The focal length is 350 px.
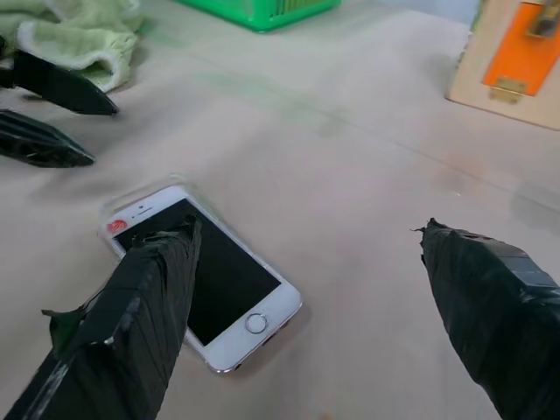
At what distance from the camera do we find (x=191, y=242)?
9.4 centimetres

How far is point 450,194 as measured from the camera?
25.3cm

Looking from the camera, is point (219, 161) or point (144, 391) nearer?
point (144, 391)

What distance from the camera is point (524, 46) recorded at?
299 mm

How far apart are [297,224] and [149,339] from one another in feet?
0.54

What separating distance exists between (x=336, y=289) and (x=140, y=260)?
0.457ft

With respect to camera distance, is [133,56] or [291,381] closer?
[291,381]

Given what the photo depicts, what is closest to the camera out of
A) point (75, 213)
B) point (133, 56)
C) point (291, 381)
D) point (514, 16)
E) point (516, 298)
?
point (516, 298)

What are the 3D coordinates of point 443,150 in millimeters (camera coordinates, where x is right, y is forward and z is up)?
(143, 295, 52)

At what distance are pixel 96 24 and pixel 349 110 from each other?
0.871 ft

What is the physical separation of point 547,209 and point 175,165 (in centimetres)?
27.2

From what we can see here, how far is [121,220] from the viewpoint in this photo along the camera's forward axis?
0.677 feet

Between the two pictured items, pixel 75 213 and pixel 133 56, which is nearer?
pixel 75 213

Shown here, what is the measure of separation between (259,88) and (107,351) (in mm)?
327

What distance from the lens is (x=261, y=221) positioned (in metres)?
0.22

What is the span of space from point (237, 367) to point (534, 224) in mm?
219

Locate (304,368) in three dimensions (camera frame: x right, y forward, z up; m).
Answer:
(0.013, 0.160, -0.074)

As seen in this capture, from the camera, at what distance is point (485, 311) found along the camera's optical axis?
0.07 meters

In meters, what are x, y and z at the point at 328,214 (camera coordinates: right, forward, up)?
(0.035, 0.230, -0.003)

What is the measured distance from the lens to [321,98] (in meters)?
0.34

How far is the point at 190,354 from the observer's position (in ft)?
0.53

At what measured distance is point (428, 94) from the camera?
364 mm

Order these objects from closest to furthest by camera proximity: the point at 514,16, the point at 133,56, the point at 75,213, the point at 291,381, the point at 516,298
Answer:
1. the point at 516,298
2. the point at 291,381
3. the point at 75,213
4. the point at 514,16
5. the point at 133,56
